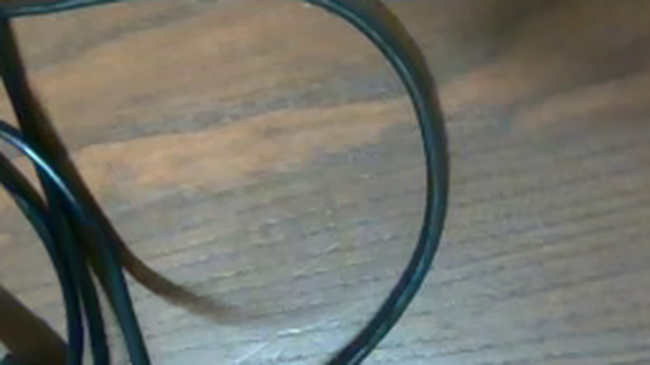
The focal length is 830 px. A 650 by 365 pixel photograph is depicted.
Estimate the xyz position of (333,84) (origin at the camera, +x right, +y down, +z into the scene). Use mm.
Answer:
(1, -24, 212)

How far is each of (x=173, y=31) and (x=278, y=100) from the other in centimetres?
3.4

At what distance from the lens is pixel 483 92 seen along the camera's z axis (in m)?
0.21

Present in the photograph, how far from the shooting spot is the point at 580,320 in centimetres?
20.3

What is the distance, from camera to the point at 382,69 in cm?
21.0

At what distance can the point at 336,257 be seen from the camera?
0.694 feet

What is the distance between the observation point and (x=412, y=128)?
0.685 feet

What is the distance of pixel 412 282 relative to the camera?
0.21m

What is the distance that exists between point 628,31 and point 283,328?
102 millimetres

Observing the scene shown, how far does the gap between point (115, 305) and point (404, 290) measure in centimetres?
7.7

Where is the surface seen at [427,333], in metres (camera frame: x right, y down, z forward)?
(0.024, 0.037, 0.208)

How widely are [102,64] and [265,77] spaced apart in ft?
0.15

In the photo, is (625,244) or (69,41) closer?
(625,244)

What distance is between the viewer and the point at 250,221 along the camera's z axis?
0.707 feet

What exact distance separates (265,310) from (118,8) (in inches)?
3.54

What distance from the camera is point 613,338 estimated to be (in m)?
0.20

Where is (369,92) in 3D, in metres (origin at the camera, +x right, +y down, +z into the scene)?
(0.009, -0.021, 0.211)

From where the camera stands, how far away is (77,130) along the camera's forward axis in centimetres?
22.3

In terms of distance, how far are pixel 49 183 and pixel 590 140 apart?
135 millimetres
